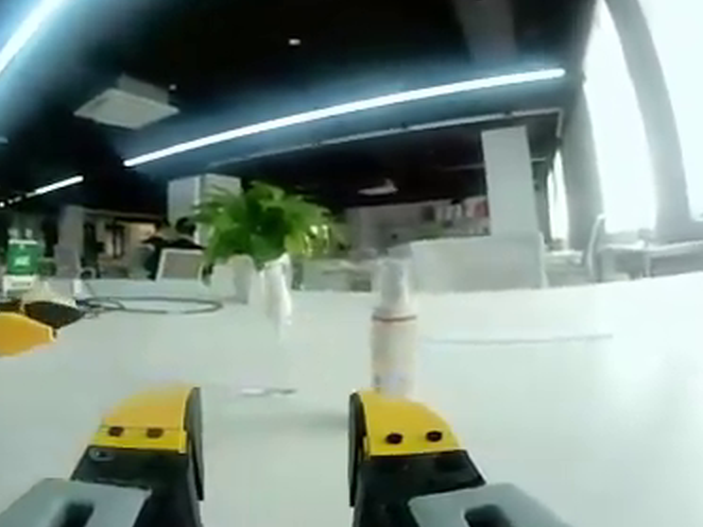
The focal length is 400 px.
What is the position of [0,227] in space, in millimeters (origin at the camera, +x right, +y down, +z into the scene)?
(-4986, -316, 4145)

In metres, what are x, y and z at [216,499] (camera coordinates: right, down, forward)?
(-0.063, 0.125, 0.174)

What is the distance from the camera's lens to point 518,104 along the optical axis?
4288mm

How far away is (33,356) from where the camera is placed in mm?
358

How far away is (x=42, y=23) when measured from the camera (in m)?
1.891

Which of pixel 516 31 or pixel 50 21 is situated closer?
pixel 50 21

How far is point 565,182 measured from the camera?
4.675 meters

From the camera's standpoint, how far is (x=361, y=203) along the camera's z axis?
532.0cm

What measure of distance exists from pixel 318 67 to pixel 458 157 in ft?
8.868

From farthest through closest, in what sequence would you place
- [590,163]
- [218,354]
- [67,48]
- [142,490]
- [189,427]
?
[590,163]
[67,48]
[218,354]
[189,427]
[142,490]

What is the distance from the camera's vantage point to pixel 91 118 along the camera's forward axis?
347.8cm

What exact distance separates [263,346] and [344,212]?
190.43 inches

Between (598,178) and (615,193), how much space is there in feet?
1.705

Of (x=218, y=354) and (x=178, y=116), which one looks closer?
(x=218, y=354)

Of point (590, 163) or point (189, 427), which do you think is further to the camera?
point (590, 163)

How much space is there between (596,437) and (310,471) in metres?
0.182

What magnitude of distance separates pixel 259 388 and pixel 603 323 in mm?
493

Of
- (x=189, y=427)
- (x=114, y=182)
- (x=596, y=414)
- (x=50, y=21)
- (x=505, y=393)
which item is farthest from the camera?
(x=114, y=182)

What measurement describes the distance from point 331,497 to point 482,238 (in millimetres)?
1146

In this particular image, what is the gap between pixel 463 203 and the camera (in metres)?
5.310

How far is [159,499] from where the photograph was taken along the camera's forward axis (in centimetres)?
6.1

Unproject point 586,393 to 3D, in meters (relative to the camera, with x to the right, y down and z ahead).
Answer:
(0.201, 0.116, 0.286)

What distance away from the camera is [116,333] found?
0.554 m
